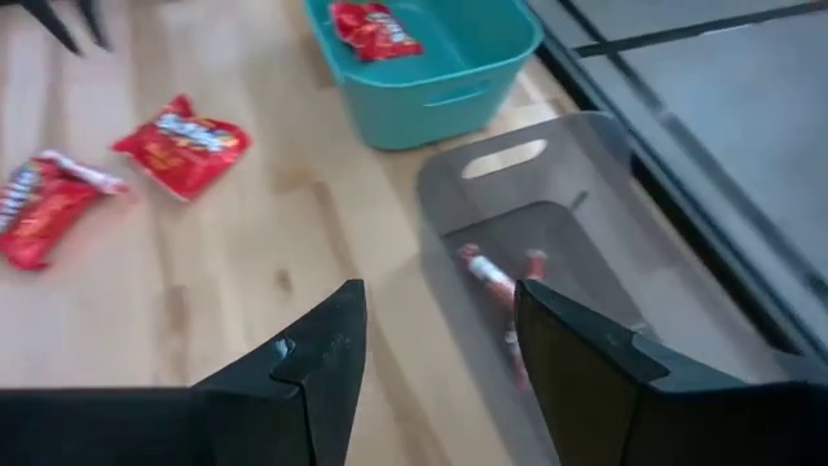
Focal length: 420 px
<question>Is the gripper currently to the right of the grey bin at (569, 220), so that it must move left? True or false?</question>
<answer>false</answer>
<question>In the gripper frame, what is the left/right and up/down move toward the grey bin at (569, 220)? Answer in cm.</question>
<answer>right by 10.5 centimetres and down by 4.5 centimetres</answer>
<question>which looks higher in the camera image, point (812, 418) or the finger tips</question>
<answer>the finger tips</answer>
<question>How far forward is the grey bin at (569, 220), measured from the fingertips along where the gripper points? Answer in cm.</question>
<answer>19.5 centimetres</answer>
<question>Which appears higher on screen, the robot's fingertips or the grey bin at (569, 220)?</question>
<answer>the grey bin at (569, 220)</answer>
